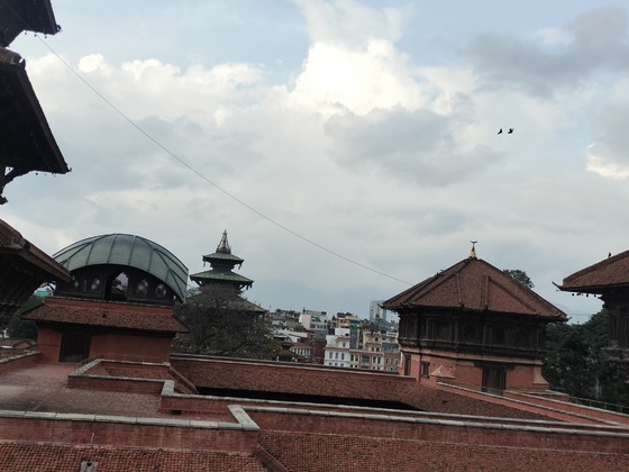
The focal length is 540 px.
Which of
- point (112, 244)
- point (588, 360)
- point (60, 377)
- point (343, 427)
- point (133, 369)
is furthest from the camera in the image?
point (588, 360)

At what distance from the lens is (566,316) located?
29.8 metres

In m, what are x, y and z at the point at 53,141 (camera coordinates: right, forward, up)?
(-6.71, 13.46, 2.44)

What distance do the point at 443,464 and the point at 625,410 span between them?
37.7 metres

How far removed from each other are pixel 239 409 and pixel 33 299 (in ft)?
189

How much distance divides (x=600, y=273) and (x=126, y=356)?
799 inches

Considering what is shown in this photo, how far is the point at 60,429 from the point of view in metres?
9.17

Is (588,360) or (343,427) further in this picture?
(588,360)

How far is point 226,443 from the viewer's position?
32.8 feet

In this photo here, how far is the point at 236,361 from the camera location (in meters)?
28.8

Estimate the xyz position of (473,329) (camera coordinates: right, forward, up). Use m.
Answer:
(8.12, 28.76, -4.84)

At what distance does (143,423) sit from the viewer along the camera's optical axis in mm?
9553

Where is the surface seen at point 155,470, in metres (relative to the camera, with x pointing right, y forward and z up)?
(-2.76, 9.21, -4.06)

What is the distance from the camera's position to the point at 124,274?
89.4 ft

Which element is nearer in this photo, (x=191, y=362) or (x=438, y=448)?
(x=438, y=448)

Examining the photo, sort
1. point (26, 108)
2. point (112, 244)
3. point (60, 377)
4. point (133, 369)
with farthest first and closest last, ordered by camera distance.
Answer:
1. point (112, 244)
2. point (133, 369)
3. point (60, 377)
4. point (26, 108)

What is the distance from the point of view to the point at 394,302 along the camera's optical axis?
32.5 metres

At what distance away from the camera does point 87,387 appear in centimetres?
1615

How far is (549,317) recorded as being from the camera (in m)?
29.0

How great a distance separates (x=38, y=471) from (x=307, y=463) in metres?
6.39

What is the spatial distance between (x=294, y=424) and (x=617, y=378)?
143 ft

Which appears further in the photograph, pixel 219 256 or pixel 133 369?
pixel 219 256

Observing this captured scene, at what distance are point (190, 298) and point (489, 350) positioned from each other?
23.0m
